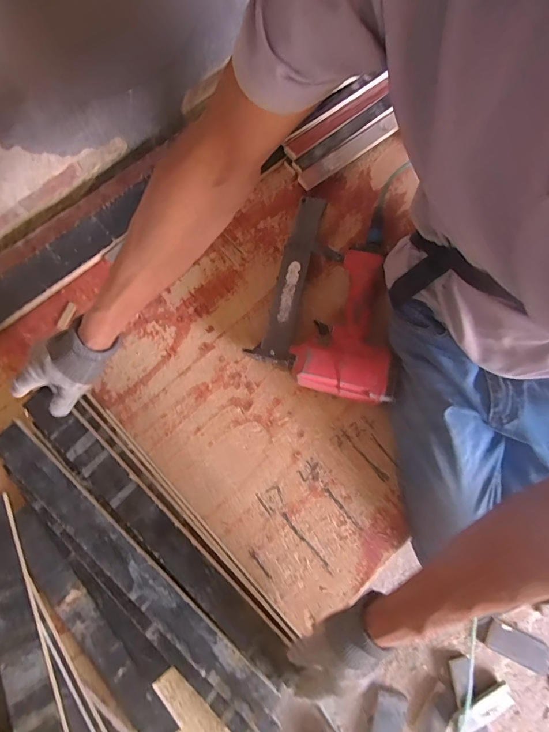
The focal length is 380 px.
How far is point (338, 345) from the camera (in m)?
0.581
